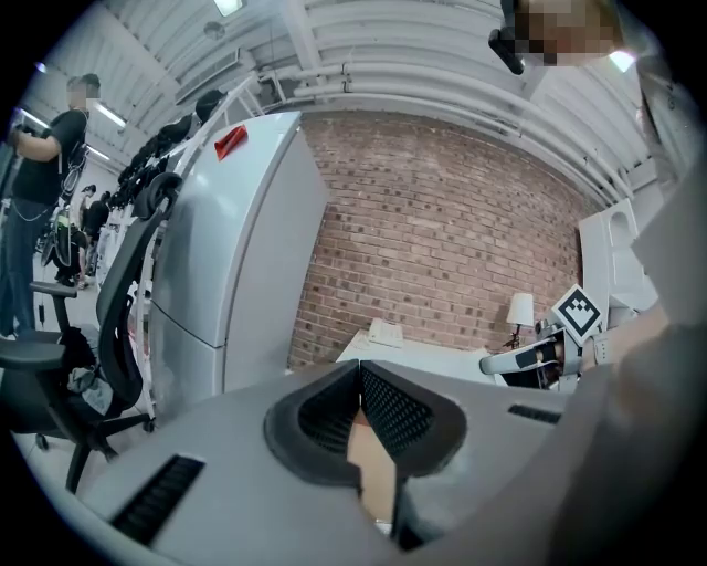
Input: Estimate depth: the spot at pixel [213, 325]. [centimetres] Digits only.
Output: 37.6
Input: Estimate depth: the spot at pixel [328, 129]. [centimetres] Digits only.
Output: 113.0
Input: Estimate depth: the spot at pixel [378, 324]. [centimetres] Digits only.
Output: 76.7
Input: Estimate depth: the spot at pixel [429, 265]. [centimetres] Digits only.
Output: 92.1
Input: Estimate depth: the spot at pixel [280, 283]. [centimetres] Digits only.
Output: 67.7
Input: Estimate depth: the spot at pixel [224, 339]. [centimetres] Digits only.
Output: 41.2
